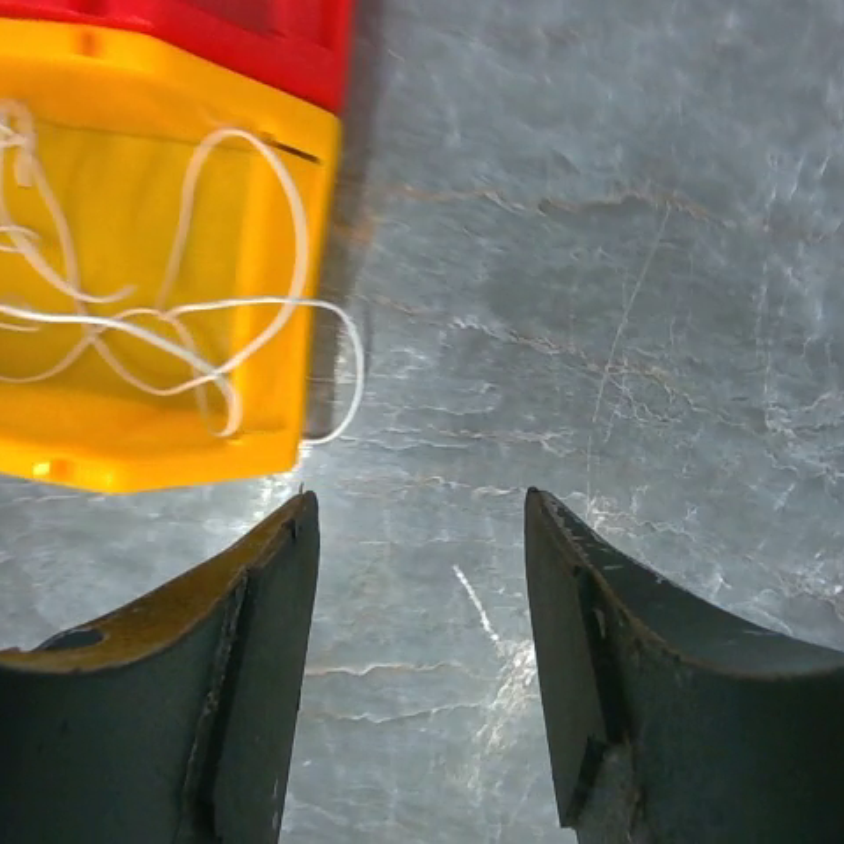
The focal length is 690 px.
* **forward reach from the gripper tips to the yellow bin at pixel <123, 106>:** 5.1 in
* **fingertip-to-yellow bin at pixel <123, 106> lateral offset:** 3.6 in to the left
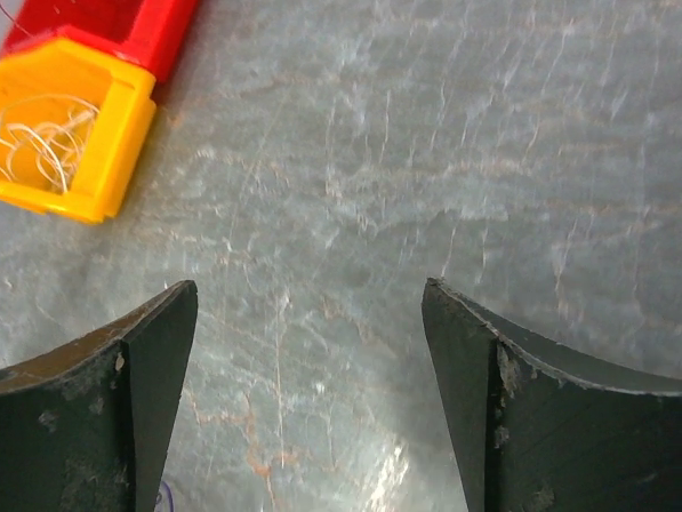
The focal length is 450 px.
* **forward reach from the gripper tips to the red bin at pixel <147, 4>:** 10.9 in
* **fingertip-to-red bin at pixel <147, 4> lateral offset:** 4.8 in to the left
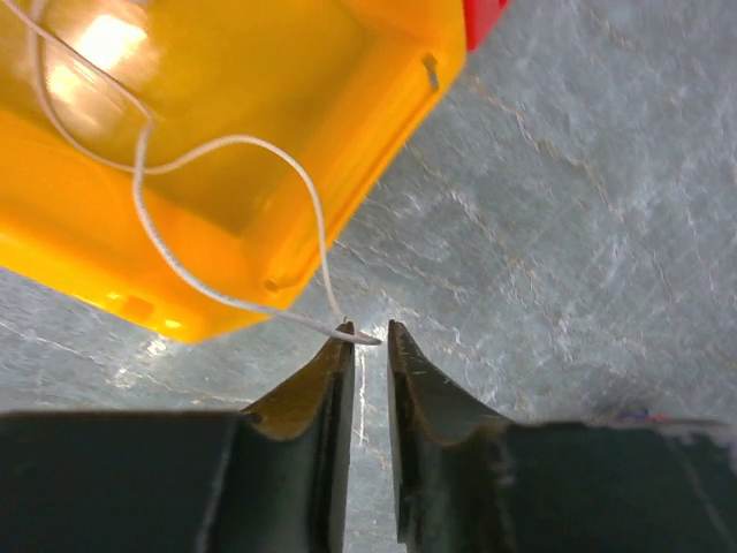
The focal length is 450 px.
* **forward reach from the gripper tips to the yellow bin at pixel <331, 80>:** 3.5 in
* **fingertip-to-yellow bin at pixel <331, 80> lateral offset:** 0.6 in to the left
